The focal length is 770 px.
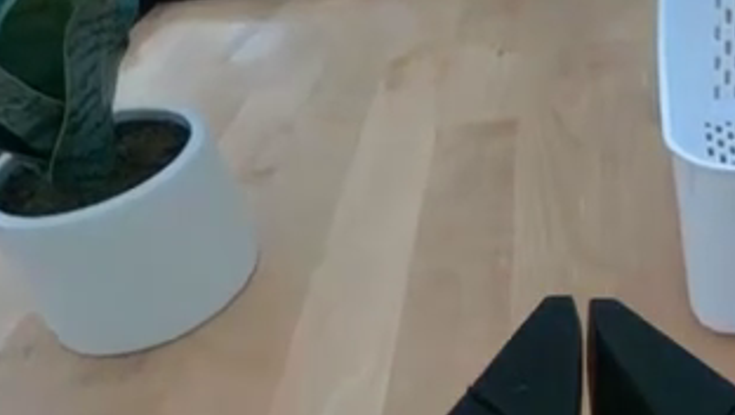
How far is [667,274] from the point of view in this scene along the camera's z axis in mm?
310

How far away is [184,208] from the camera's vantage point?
13.65 inches

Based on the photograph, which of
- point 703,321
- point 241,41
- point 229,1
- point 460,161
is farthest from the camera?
point 229,1

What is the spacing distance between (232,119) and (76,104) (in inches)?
8.22

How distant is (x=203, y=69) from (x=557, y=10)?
26.9 centimetres

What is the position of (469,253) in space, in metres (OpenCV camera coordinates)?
(0.049, 0.022, 0.356)

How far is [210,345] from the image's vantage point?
0.352 metres

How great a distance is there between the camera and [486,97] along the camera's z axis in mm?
473

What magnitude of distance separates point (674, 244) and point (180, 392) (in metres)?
0.221

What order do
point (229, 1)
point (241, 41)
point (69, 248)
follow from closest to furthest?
point (69, 248) < point (241, 41) < point (229, 1)

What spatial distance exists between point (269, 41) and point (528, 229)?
1.108 ft

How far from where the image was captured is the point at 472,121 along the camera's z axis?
45.3 centimetres

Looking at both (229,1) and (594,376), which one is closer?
(594,376)

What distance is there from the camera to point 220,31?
66.3 centimetres

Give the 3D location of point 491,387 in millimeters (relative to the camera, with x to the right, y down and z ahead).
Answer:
(13, 18, 76)

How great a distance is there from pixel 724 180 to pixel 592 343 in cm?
16.7

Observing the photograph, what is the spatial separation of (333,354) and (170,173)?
0.101m

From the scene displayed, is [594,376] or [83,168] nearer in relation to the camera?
[594,376]

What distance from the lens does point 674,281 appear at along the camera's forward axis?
306mm

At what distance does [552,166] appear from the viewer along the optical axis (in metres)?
0.396

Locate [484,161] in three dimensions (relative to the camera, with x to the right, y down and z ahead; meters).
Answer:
(0.065, -0.025, 0.417)

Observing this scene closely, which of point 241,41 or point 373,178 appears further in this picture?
point 241,41

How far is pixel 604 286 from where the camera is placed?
31.5 centimetres
